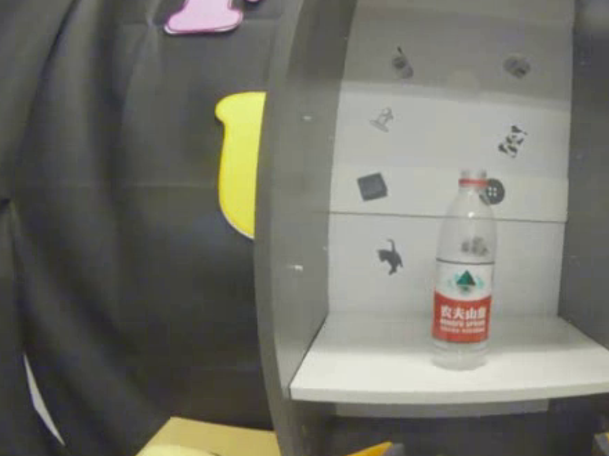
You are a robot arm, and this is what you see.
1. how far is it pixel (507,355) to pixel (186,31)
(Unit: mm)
That's roughly 933 mm.
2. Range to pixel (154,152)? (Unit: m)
It's about 0.870 m away.
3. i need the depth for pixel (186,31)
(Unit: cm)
87.5 cm from the camera.
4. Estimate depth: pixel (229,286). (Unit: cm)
Somewhere near 84.4 cm.
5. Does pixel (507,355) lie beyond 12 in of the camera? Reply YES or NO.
YES
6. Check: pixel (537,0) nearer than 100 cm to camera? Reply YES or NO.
YES
